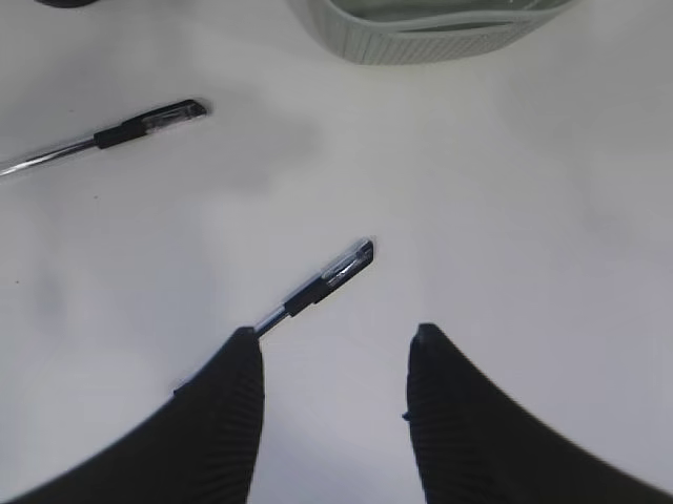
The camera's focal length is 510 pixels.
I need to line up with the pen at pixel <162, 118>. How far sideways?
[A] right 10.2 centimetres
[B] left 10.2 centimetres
[B] left 10.2 centimetres
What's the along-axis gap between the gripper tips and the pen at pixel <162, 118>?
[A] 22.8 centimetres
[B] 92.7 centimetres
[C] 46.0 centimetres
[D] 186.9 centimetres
[A] 22.8 centimetres
